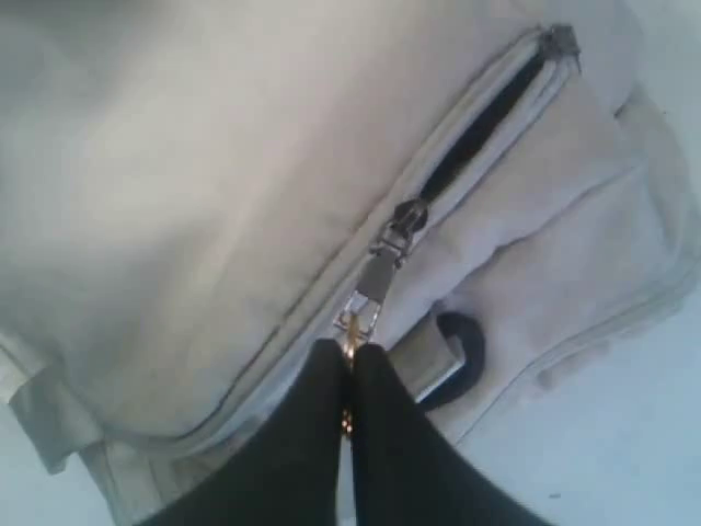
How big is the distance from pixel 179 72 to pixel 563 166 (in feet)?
0.598

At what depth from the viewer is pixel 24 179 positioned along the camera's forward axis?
237mm

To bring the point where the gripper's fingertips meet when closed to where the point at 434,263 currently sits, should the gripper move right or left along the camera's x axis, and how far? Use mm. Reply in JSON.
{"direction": "right", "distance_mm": 32}

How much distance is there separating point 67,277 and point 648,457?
1.192 ft

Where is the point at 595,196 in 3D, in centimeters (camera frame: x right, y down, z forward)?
(8.7, -1.5, 19.3)

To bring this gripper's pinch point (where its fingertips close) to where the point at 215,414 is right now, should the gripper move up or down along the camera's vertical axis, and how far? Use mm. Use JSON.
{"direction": "down", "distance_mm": 30}

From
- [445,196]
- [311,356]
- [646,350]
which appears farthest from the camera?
[646,350]

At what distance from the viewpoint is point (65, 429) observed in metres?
0.235

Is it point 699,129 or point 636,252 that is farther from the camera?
point 699,129

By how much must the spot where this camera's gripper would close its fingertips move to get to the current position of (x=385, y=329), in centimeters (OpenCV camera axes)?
(1.3, 0.0, 7.5)

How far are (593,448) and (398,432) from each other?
335 millimetres

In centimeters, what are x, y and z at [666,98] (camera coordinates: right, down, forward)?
(21.9, -9.8, 37.6)

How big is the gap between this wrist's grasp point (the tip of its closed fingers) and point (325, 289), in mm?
71

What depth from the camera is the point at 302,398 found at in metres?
0.090

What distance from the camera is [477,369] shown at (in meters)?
0.212

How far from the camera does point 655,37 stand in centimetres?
37.9

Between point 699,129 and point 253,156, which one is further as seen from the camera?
point 699,129

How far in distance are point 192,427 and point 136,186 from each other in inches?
4.13

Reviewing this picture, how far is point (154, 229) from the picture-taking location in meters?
0.220

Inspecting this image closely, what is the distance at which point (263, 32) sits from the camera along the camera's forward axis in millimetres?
263

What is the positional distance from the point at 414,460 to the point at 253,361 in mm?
129

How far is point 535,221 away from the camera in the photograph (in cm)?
19.9

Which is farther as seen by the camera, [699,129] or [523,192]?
[699,129]

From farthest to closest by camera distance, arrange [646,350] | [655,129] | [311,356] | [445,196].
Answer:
[646,350] > [655,129] > [445,196] > [311,356]

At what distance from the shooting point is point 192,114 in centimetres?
25.0

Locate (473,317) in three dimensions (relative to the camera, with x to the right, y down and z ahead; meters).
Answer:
(0.048, 0.030, 0.211)

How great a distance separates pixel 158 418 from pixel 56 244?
0.084 meters
